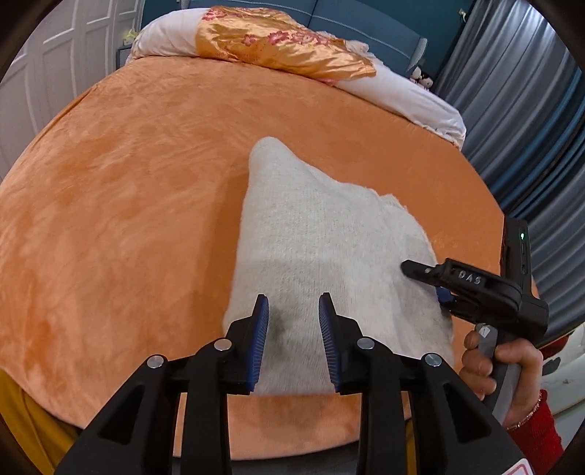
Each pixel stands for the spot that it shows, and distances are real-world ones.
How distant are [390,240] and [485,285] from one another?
13.3 centimetres

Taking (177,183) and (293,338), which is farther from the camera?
(177,183)

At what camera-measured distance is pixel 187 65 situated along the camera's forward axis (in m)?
0.558

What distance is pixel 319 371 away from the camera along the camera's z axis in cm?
14.4

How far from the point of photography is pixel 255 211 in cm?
21.2

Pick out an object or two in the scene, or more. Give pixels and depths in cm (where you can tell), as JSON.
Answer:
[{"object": "orange bed cover", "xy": [128, 201], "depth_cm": 22.9}, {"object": "white pillow", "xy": [410, 95], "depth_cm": 73.3}, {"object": "fluffy pale grey garment", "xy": [322, 249], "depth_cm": 19.7}, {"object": "gold floral quilt", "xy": [278, 44]}]

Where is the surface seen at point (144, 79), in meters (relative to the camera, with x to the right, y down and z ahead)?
(-0.458, -0.510, 0.434)

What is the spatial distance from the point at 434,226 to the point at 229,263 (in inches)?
15.53

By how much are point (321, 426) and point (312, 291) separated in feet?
0.457

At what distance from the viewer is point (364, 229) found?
240mm

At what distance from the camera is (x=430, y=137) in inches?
32.02

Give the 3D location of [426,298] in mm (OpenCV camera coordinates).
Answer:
(153, 60, 225)

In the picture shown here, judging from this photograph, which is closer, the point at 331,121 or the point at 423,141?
the point at 331,121

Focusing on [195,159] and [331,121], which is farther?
[331,121]

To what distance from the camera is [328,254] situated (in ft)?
0.645

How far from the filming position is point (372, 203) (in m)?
0.285

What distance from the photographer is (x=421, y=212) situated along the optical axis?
1.332 feet

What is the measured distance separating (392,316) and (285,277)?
11.3cm
